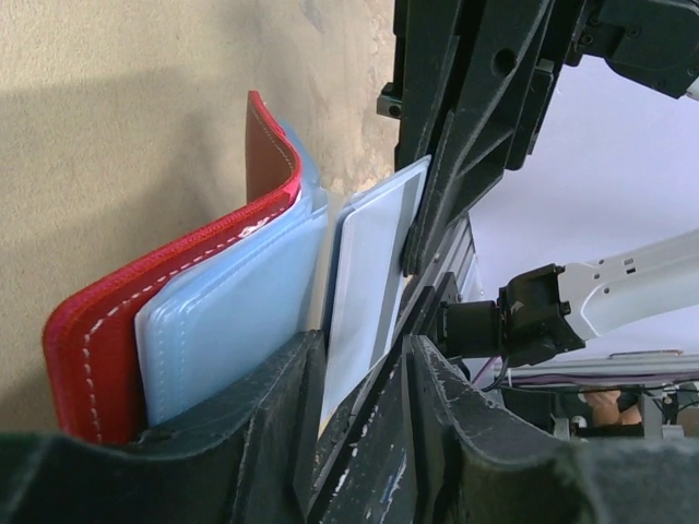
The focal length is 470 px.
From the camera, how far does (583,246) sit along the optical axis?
2.335ft

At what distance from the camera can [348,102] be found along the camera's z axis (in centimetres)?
38.4

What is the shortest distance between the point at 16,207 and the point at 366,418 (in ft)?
0.874

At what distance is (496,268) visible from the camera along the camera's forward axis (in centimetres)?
78.6

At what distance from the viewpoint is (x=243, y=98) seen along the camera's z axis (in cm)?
25.3

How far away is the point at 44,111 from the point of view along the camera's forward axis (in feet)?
0.514

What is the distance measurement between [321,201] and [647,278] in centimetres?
36.5

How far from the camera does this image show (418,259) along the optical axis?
0.571 ft

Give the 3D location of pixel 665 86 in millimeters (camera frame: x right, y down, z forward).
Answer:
(169, -94, 237)

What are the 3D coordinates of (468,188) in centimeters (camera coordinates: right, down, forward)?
(5.2, -3.2, 20.2)

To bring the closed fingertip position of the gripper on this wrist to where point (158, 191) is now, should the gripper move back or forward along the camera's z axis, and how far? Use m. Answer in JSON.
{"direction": "forward", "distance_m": 0.047}

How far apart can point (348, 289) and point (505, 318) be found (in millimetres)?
376

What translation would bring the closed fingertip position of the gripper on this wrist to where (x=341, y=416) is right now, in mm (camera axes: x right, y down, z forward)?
(-9, 78, 166)

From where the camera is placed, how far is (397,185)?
0.490 ft

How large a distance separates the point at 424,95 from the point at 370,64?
0.302 m

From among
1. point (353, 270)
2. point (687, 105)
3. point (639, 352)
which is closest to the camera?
point (353, 270)

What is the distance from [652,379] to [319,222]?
2.673 ft

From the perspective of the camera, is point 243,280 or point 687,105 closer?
point 243,280

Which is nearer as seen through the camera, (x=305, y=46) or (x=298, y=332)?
(x=298, y=332)

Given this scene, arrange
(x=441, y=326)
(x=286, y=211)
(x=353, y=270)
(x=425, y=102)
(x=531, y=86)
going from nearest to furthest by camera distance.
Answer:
(x=286, y=211) < (x=353, y=270) < (x=425, y=102) < (x=531, y=86) < (x=441, y=326)

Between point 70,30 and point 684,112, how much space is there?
2.307 feet

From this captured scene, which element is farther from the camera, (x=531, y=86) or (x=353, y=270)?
(x=531, y=86)

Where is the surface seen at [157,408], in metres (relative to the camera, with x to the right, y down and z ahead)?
(-0.037, 0.028, 0.093)

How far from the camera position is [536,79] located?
0.618ft

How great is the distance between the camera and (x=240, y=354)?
11.1cm

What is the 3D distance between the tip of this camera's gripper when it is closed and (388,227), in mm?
38

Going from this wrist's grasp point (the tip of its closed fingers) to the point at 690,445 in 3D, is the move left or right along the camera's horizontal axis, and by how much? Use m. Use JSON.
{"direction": "right", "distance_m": 0.020}
